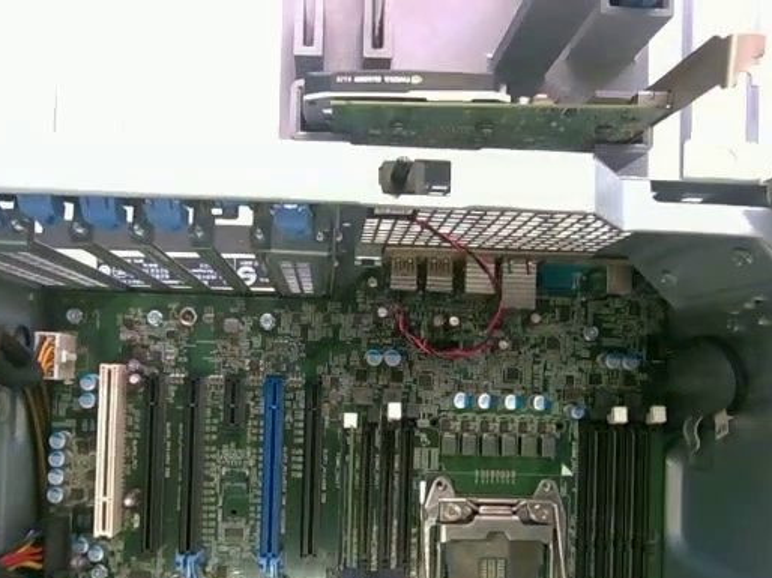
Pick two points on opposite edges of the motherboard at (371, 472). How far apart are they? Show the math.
Actual span ≈ 31.4 cm
Endpoints: (50, 492), (653, 455)
Span in the image = √((653 - 50)² + (492 - 455)²) = 604 px
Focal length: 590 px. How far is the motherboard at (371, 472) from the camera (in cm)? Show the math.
Distance from the camera = focal length · actual span / span in the image = 590 · 31.4 / 604 = 30.7 cm
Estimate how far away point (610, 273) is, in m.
0.292
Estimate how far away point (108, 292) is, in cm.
31.0
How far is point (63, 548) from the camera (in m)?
0.297
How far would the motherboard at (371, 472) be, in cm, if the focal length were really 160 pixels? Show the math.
Distance from the camera = focal length · actual span / span in the image = 160 · 31.4 / 604 = 8.3 cm
